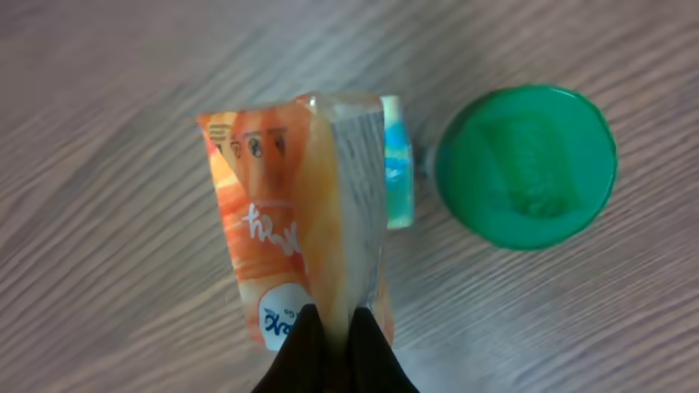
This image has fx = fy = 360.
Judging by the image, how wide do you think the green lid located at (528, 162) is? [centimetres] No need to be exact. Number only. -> 6
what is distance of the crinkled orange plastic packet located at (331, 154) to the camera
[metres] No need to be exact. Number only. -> 0.08
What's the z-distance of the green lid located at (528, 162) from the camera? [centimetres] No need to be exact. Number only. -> 14
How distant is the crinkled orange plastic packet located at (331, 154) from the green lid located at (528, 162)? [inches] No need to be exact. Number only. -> 4
